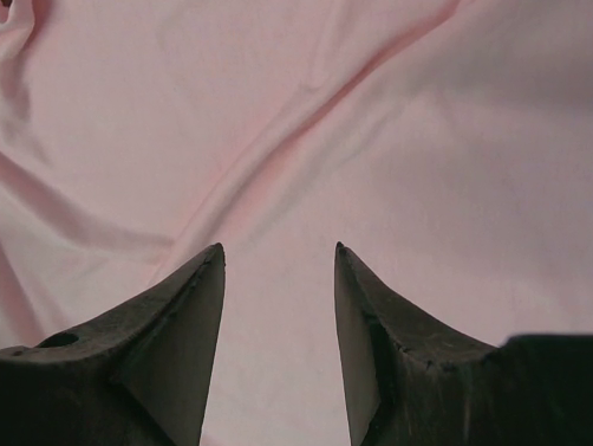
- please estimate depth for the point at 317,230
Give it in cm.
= 25.7
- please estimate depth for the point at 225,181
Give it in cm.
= 25.6
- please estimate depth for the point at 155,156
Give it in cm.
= 26.2
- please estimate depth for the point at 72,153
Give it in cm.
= 27.8
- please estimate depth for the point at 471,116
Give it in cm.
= 20.6
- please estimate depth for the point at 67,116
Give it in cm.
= 26.5
